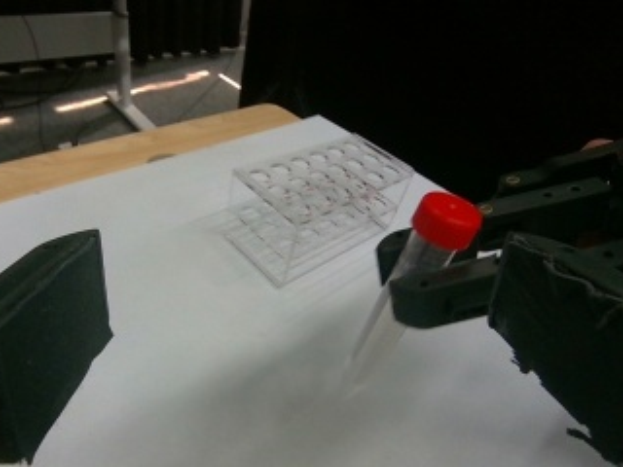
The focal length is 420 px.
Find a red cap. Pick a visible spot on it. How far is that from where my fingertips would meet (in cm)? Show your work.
Where the fingertips would meet: at (295, 262), depth ~ 11.4 cm
Red cap: at (446, 220), depth ~ 13.8 cm
Ahead = object depth - fingertip depth = 13.8 - 11.4 = 2.4 cm
Right of the fingertips ~ 5.2 cm
Down from the fingertips ~ -1.2 cm
Total distance = sqrt(ahead**2 + right**2 + down**2) = sqrt(2.4**2 + 5.2**2 + (-1.2)**2) = 5.9 cm
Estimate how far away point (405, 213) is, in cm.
46.8
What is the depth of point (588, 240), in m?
0.177
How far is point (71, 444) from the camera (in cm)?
24.0
